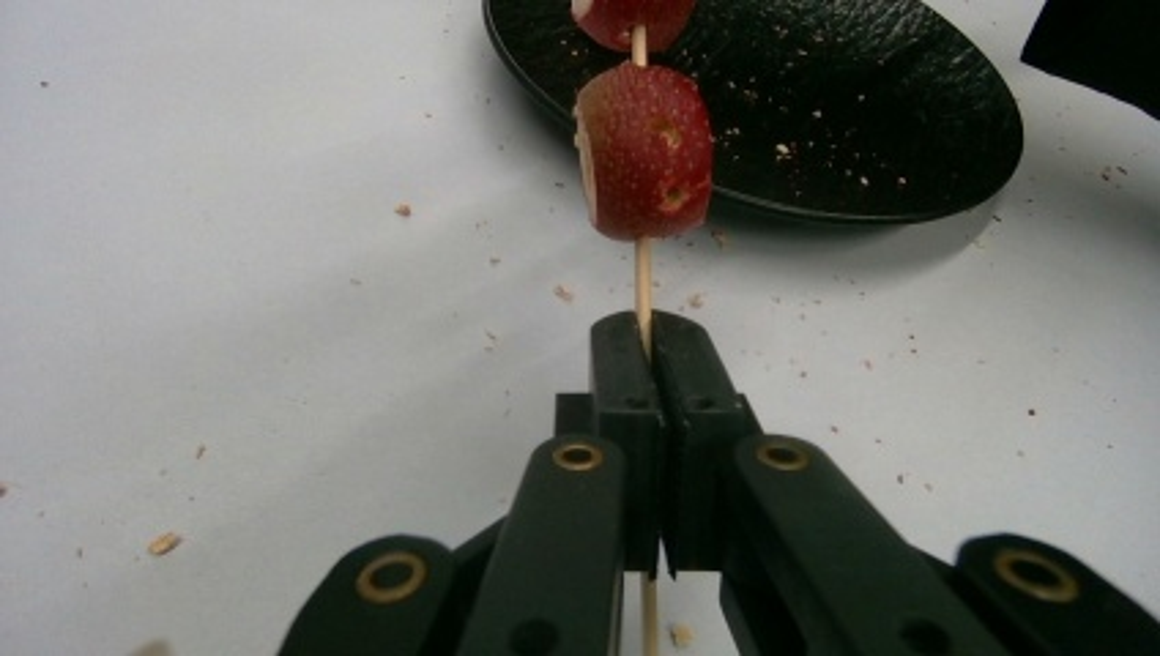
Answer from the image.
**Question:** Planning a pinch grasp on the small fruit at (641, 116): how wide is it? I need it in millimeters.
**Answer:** 21 mm.

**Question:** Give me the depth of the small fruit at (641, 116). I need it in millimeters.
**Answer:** 92 mm.

